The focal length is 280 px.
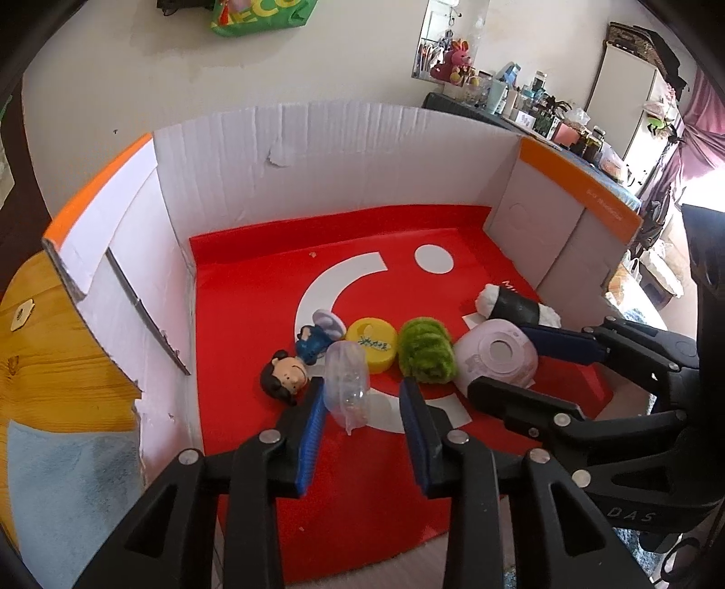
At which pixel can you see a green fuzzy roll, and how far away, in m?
(426, 351), 0.135 m

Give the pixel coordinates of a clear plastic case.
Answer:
(347, 385)

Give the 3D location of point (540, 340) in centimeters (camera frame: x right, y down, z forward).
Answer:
(10.5, 1.6, 14.1)

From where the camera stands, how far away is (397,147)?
167 millimetres

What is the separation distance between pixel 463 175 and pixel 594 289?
13.9cm

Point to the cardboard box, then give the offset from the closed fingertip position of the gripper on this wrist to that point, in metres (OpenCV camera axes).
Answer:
(290, 181), offset (-0.047, -0.120, 0.031)

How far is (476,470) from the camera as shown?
0.202ft

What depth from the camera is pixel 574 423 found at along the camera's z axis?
0.256 feet

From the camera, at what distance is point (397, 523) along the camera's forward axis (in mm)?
98

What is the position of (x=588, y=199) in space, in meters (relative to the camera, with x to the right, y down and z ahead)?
(0.164, -0.083, 0.139)

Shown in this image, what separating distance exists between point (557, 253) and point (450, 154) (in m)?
0.12

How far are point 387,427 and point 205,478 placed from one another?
90 mm

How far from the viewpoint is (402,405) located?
0.360 ft

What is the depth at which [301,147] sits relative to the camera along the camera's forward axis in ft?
0.48

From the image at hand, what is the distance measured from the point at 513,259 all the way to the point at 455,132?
0.12 m

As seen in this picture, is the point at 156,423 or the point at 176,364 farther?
the point at 176,364

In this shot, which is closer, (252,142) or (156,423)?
(156,423)

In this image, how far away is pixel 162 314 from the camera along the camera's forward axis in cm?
11.1

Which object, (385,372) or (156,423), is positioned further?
(385,372)

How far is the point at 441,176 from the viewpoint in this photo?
0.634ft

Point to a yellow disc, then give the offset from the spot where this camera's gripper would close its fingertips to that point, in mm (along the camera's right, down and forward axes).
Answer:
[373,345], offset (6, -18, 15)
